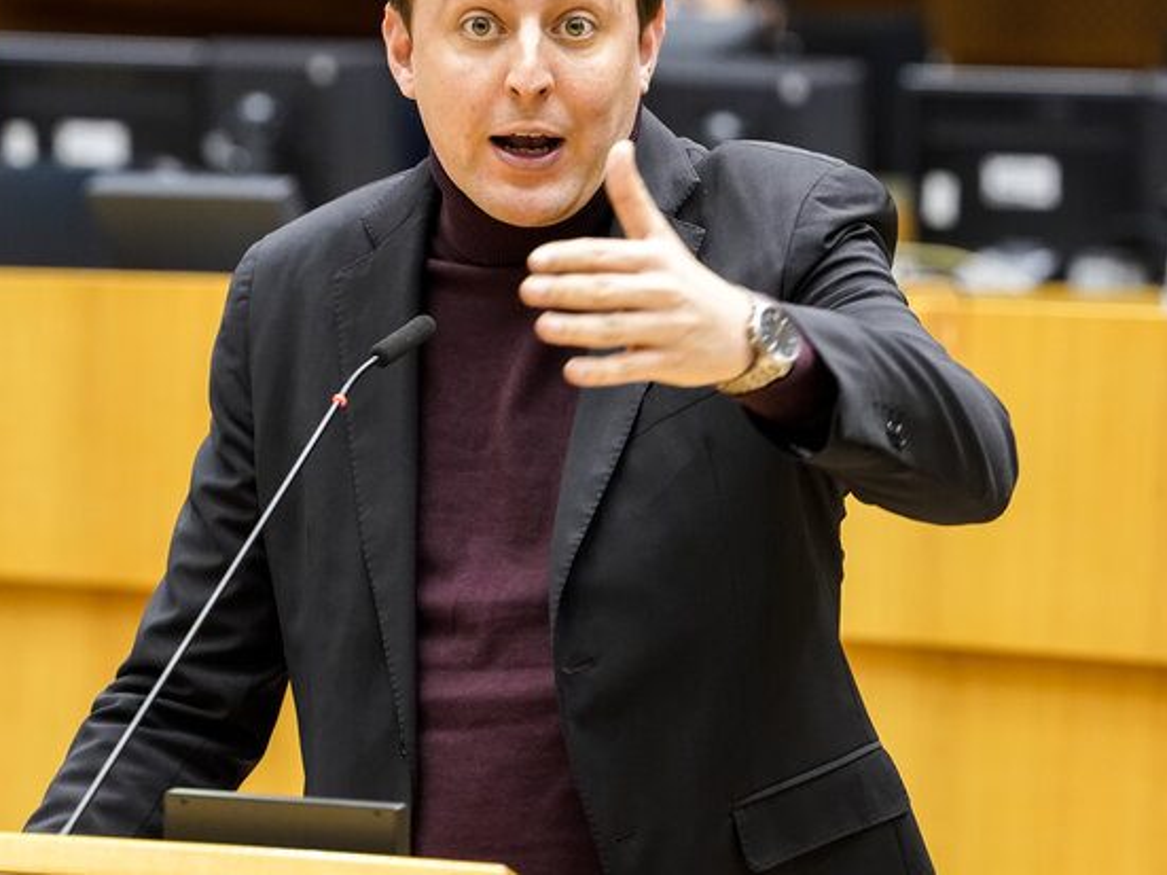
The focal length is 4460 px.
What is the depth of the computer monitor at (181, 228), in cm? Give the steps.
Edge pixels: (88, 208), (303, 208)
Real span ≈ 34.2 cm
Span in the image = 303 - 88 = 215 px
Distance from the camera = focal length × real span / span in the image = 4460 × 34.2 / 215 = 709.5 cm
